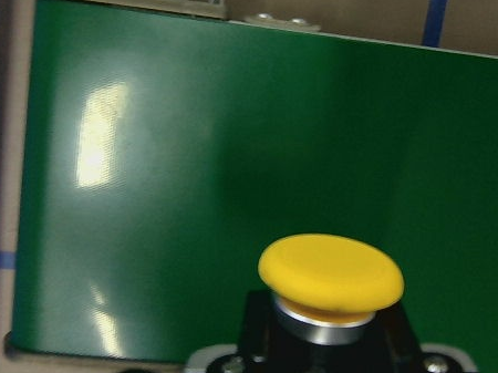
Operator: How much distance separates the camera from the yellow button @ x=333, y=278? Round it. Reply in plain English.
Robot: The camera is separated from the yellow button @ x=333, y=278 by 13 cm.
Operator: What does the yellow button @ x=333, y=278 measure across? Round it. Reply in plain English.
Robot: The width across the yellow button @ x=333, y=278 works out to 4 cm.
